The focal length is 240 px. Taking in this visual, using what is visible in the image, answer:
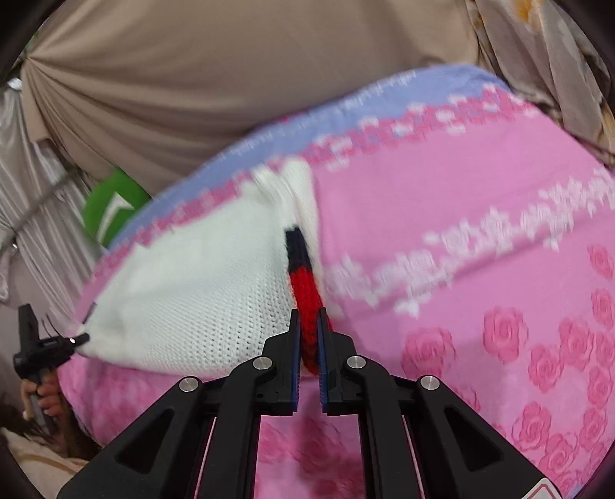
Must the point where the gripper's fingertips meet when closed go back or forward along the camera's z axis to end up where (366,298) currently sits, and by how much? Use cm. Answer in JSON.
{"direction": "forward", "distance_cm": 5.4}

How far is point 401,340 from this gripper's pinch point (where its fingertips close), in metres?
0.068

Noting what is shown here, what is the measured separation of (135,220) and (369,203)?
812mm

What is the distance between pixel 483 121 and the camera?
0.878 ft

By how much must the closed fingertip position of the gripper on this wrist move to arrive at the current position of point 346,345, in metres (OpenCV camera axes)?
(0.014, -0.001, -0.036)

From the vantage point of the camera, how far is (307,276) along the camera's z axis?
141 mm

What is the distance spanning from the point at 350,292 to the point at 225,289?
0.126 m

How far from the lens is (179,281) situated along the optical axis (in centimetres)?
29.2

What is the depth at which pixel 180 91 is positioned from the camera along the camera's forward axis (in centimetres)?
46.8

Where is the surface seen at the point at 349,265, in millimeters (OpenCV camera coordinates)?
(36, 5, 211)

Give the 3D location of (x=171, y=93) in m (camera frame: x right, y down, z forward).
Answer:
(-0.382, -0.461, 0.467)

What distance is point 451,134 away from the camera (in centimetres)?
27.5

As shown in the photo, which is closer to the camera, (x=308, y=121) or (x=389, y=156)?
(x=389, y=156)

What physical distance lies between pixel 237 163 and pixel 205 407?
549 millimetres

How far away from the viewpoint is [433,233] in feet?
0.628

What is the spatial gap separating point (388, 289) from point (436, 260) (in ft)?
0.154

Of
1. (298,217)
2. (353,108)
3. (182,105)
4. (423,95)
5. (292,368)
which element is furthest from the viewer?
(182,105)

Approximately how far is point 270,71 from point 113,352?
0.659 metres

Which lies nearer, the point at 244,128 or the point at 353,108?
the point at 353,108

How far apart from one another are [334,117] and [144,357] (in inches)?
21.33

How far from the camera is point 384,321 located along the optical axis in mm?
164

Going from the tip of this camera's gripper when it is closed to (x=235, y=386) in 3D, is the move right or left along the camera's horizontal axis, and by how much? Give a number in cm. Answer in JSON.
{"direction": "left", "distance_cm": 2.5}

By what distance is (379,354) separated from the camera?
15.1 cm

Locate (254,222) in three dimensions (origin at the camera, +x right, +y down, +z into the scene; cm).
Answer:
(-7.2, -4.9, 31.1)

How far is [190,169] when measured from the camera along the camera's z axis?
75.4 cm

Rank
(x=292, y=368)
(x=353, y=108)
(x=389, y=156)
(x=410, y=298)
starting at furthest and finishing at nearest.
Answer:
(x=353, y=108), (x=389, y=156), (x=410, y=298), (x=292, y=368)

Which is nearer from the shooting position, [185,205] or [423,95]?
[423,95]
